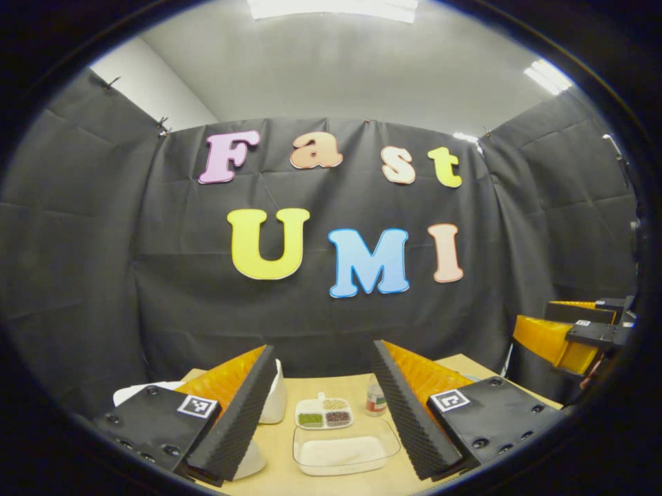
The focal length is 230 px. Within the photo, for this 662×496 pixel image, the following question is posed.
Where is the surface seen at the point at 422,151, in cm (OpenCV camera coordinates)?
(52.3, -61.3, 105.5)

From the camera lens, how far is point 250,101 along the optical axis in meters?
2.097

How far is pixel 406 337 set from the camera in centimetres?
91.7

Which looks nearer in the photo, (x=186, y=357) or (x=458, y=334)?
(x=186, y=357)

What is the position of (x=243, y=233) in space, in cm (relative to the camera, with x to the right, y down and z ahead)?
(-37.1, -7.0, 88.5)

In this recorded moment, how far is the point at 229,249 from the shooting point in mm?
872

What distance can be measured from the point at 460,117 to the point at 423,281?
2706 mm

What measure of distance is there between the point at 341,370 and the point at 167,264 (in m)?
0.995

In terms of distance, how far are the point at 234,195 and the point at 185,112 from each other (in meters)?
2.026

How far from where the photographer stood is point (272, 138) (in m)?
0.997

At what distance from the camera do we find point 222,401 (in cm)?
6.9

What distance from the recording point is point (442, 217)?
1.003 m

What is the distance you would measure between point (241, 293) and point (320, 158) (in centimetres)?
80.7

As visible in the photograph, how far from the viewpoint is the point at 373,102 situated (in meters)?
2.142

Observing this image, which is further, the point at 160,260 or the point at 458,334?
the point at 458,334

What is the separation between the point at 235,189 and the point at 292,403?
104.4cm

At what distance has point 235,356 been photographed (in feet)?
2.682

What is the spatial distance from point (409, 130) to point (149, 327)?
1890mm

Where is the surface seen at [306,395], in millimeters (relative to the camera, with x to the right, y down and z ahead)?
(-80, 625, 641)

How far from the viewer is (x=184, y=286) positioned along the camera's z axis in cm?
81.2
